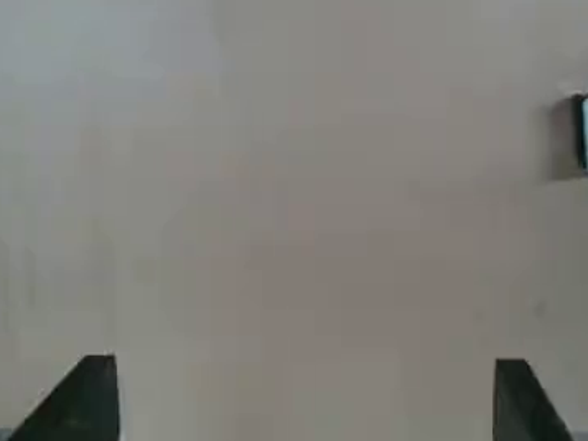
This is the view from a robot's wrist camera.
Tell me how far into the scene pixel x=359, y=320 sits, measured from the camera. 660 millimetres
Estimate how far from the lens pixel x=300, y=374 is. 679 millimetres
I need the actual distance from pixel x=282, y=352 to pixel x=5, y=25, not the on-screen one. 416 millimetres
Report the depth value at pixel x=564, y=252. 628 millimetres
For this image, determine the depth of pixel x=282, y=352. 674 millimetres
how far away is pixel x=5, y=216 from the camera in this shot 652 millimetres
